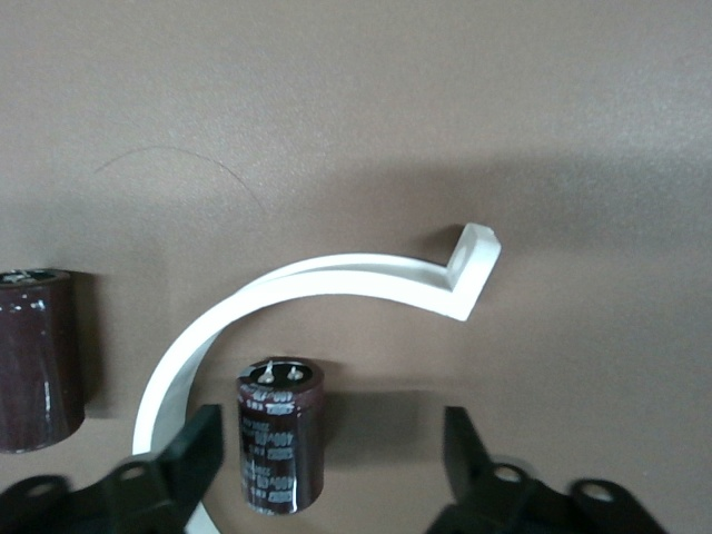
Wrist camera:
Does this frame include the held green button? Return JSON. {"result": false}
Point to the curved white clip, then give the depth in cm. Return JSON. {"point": [323, 284], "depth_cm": 13}
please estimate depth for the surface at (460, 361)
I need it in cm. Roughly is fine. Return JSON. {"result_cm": 16}
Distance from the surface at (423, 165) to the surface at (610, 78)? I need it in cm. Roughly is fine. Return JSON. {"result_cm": 6}
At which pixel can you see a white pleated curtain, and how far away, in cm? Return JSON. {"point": null, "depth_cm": null}
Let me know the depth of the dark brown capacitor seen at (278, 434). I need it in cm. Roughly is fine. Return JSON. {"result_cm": 13}
